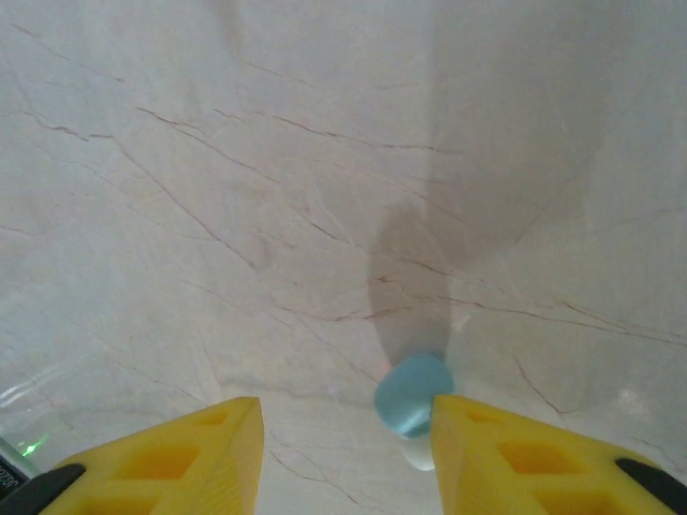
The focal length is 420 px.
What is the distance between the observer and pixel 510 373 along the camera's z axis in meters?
0.10

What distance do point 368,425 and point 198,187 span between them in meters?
0.08

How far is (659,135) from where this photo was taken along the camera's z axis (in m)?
0.07

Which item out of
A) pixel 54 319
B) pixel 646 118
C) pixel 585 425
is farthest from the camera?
pixel 54 319

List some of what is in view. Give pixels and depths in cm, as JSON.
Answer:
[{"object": "loose earbud", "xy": [413, 394], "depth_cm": 10.1}]

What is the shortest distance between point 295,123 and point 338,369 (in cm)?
6.7

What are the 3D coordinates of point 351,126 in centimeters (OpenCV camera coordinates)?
(0.3, -2.9, 9.1)

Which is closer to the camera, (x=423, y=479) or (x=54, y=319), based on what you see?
(x=423, y=479)

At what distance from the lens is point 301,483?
14.5cm

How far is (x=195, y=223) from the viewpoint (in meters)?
0.12

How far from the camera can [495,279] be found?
0.09m

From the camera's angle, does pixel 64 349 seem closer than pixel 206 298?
No

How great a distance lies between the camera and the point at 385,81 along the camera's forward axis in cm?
8.5

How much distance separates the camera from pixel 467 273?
92mm

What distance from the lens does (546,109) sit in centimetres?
7.5

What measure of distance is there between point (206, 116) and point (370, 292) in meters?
0.06

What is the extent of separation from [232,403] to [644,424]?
8.5 centimetres

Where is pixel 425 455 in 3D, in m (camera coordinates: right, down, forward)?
(0.023, 0.051, 0.109)
